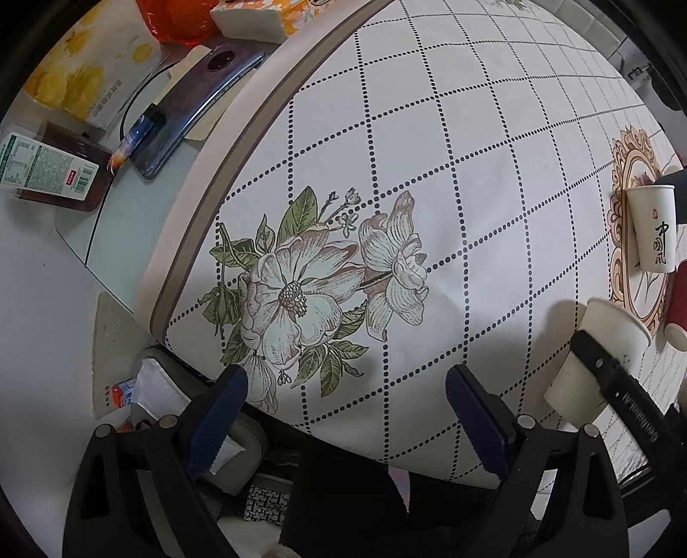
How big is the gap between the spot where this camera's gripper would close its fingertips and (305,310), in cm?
5.2

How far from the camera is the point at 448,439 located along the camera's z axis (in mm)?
168

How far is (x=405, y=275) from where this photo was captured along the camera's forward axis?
16.4 cm

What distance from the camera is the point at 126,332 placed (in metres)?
0.45

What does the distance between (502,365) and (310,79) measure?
0.27 meters

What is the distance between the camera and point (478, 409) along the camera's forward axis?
0.08 meters

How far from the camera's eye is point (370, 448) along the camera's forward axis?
17.1cm

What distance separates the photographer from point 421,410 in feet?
0.55

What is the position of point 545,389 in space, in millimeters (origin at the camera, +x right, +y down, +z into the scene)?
(168, 83, 163)

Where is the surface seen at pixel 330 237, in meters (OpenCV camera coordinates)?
(-0.009, -0.034, 0.166)

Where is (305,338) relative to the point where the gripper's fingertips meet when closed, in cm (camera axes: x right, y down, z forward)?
(-2.6, -0.3, 4.1)

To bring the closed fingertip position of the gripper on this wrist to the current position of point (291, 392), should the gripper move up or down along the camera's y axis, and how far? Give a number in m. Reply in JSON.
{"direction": "down", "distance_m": 0.035}

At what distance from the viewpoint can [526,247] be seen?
0.16m

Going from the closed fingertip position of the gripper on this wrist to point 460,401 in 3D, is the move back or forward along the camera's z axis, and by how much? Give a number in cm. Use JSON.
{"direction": "back", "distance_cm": 3.3}

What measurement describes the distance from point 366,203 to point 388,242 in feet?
0.10

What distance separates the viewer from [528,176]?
155mm

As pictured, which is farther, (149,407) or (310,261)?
(149,407)

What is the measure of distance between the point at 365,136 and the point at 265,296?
0.13 m

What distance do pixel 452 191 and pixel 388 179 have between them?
4.5 centimetres

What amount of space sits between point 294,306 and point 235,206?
84 millimetres

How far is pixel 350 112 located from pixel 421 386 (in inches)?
7.96

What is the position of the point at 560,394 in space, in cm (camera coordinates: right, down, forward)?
(16.6, 7.9, 14.0)

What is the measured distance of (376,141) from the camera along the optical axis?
16.1cm

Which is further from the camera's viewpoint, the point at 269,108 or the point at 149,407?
the point at 149,407
